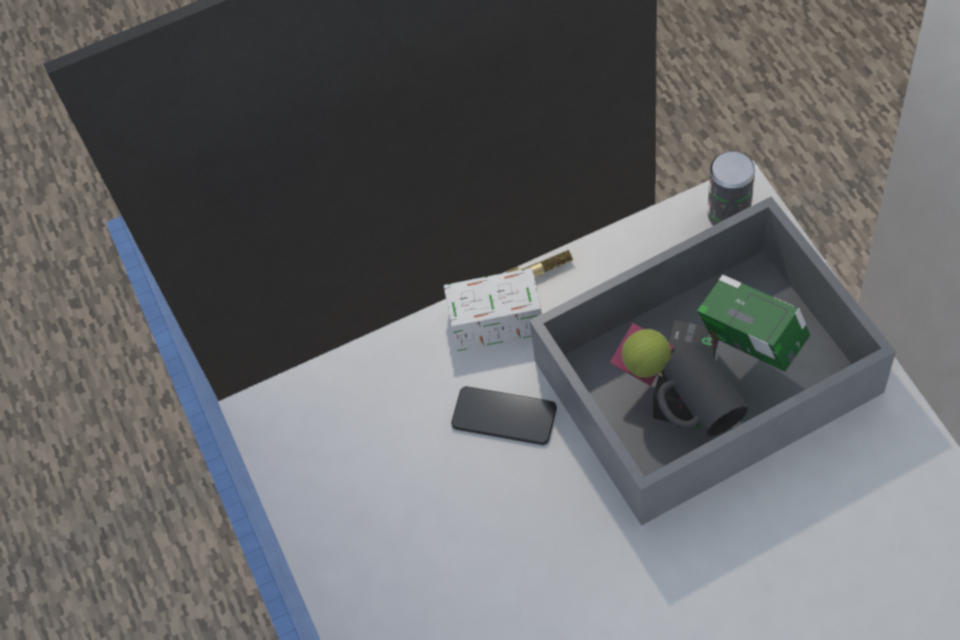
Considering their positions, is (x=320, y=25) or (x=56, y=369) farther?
(x=56, y=369)

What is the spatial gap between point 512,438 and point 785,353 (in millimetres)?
404

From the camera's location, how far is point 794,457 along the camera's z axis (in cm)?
214.3

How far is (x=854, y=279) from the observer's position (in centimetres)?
320.6

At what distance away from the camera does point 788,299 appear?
226.7 cm

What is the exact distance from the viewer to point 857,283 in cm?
320.0

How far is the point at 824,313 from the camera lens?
86.94 inches

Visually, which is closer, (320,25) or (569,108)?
(320,25)

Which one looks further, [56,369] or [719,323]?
[56,369]

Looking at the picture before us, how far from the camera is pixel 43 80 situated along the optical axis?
145.42 inches

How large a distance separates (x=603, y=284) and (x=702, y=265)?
17.3 cm

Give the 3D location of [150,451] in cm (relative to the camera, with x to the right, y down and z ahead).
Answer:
(-67.6, 27.0, 315.7)

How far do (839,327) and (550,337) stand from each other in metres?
0.41

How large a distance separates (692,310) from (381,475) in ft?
1.70

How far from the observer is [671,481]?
2040mm

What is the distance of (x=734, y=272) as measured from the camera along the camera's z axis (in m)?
2.30

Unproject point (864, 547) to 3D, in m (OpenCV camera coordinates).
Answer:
(0.516, 0.305, 2.067)
